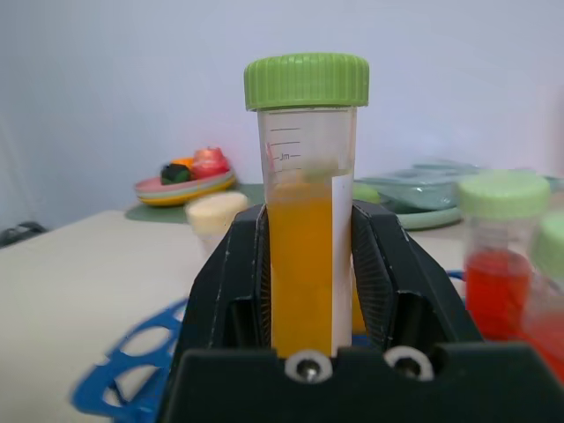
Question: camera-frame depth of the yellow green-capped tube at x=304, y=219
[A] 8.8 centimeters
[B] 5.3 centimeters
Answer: A

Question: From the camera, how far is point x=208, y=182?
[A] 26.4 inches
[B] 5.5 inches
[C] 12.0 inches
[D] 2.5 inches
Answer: A

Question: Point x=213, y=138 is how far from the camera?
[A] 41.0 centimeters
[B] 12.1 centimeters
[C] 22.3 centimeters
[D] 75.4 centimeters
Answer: D

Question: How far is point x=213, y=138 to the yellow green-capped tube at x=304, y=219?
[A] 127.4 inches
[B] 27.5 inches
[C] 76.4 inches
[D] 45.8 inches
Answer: B

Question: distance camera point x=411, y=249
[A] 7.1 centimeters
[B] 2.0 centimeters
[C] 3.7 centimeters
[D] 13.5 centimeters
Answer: A

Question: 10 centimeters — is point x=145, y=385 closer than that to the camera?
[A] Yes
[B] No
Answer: B

